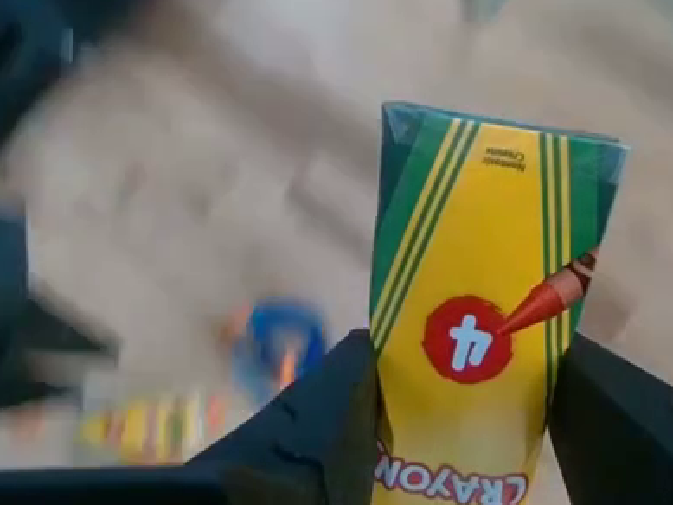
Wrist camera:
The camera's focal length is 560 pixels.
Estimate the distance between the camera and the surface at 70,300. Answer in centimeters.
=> approximately 44.3 centimetres
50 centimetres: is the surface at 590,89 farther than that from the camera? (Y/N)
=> N
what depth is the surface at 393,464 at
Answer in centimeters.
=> approximately 9.4 centimetres
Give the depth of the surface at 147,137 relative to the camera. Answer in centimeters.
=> approximately 44.3 centimetres
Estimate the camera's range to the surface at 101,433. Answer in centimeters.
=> approximately 40.0 centimetres
